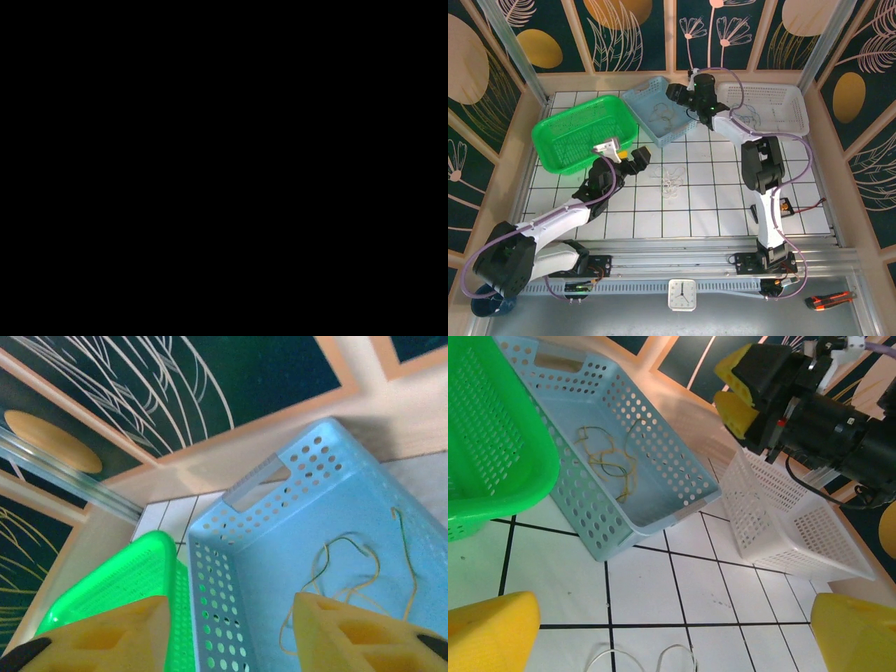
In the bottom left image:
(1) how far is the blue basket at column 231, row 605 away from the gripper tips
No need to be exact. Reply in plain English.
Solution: The blue basket at column 231, row 605 sits 9 inches from the gripper's fingertips.
